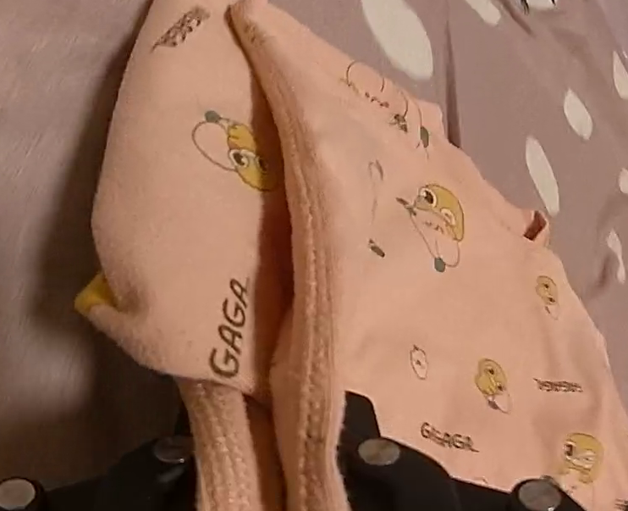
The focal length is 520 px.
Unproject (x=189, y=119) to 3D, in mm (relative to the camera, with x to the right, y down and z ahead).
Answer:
(-33, -35, 129)

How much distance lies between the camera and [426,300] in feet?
0.620

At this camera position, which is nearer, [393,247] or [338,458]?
[338,458]

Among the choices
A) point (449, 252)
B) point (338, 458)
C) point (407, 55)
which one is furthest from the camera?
point (407, 55)

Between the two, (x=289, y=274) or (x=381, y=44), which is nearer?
(x=289, y=274)

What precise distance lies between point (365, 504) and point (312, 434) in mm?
17

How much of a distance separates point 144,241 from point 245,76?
67mm

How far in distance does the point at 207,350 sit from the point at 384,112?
0.517ft

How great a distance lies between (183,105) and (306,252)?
5.4 cm

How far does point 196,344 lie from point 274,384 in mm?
18

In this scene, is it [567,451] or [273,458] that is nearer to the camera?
[273,458]

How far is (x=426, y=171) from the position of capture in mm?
224

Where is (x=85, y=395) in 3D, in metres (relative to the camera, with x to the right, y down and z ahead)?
(-0.057, 0.036, 0.118)

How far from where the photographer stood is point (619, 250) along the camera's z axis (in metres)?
0.514

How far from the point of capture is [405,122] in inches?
9.06

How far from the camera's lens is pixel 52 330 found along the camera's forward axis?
11.6 centimetres

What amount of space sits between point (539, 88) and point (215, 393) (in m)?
0.469

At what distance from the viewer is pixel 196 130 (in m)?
0.128

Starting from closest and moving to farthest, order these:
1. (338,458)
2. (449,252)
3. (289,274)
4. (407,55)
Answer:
(338,458), (289,274), (449,252), (407,55)

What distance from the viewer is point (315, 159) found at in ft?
0.428

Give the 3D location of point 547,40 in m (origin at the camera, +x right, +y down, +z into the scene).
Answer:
(0.271, -0.240, 0.516)

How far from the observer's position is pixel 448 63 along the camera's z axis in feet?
1.062

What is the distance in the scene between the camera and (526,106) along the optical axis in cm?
41.3
